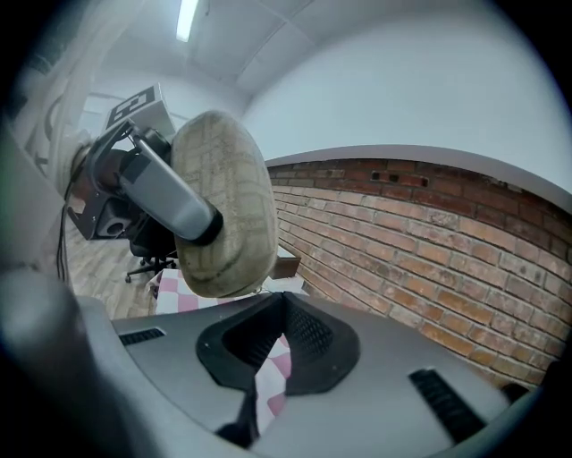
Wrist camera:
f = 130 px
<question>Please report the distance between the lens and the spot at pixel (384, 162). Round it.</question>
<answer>~46 cm.</answer>
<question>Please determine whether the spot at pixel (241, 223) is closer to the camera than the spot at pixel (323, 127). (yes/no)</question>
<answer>Yes.</answer>
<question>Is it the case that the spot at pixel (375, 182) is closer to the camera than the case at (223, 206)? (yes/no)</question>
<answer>No.</answer>
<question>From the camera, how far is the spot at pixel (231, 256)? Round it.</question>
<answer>~9 cm.</answer>
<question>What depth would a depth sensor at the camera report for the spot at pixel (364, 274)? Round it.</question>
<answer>~46 cm.</answer>
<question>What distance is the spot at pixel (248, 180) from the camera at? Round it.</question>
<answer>~10 cm.</answer>
